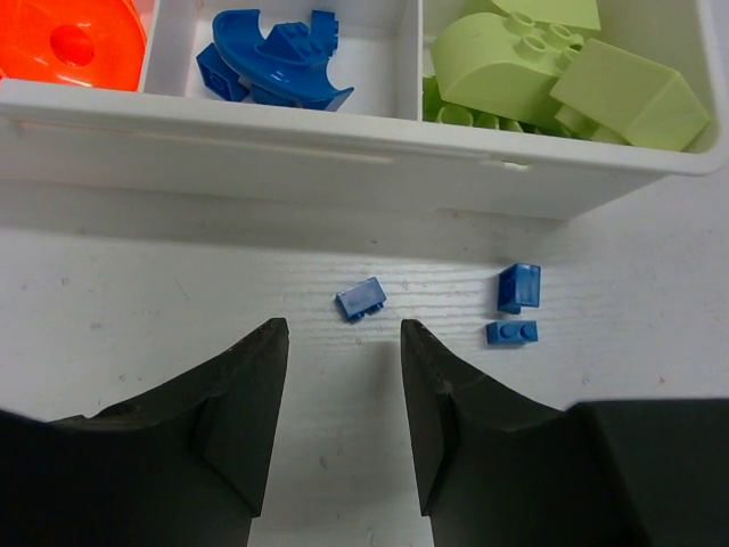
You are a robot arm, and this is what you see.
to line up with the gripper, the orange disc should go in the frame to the right.
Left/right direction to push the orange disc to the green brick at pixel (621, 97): right.
